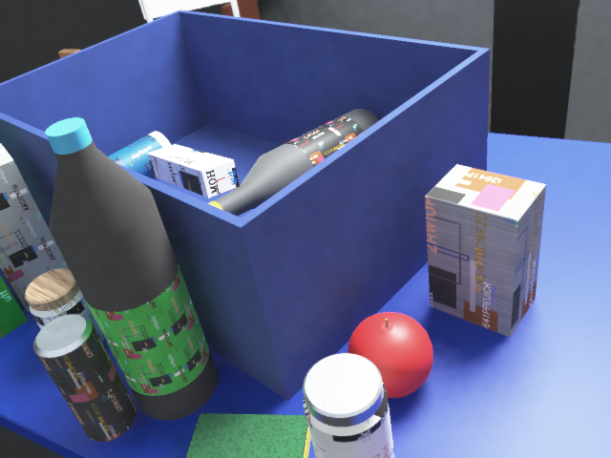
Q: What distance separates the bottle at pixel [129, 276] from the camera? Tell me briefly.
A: Approximately 19.4 inches.
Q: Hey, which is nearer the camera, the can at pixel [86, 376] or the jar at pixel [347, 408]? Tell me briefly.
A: The closer one is the jar.
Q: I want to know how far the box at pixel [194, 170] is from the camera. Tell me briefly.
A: I'd estimate 27.5 inches.
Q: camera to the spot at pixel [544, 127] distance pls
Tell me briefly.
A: Roughly 92.3 inches.
